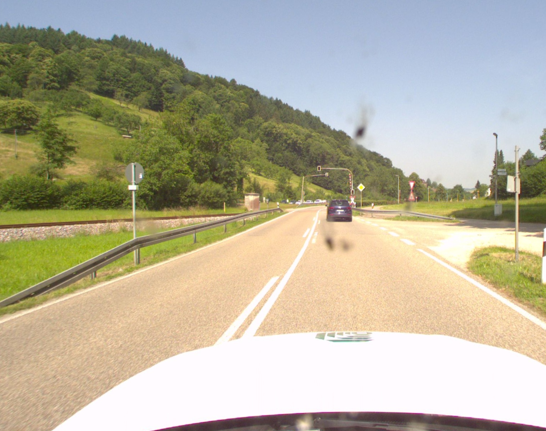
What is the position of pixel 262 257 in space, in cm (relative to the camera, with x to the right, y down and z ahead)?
(-19, 114, 1007)

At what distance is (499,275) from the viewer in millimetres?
5698

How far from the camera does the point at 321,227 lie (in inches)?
798

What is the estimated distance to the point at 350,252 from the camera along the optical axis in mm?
10230

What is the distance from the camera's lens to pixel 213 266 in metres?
9.02

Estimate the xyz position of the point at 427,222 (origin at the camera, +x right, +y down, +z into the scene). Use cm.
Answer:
(1057, 54, 2233)

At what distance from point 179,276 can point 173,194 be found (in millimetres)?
50897

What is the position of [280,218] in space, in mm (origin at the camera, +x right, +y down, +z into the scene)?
(869, 209, 29927)

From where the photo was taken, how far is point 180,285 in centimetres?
709

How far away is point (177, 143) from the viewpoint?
2257 inches

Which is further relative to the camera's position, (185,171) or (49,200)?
(185,171)

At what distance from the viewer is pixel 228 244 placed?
13.4 meters

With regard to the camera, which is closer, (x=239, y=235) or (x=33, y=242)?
(x=239, y=235)

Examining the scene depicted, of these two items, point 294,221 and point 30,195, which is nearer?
point 294,221

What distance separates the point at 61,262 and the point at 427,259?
12.2m

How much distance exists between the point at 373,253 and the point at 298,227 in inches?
421

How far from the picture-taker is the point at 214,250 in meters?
11.9

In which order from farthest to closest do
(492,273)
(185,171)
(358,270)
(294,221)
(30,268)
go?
(185,171) > (294,221) > (30,268) > (358,270) > (492,273)

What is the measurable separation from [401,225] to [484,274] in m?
14.9

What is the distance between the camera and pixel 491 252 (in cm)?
883

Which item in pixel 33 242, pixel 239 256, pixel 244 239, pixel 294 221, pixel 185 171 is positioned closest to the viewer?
pixel 239 256

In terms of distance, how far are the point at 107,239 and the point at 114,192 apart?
36.0m

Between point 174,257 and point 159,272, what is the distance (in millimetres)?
2187
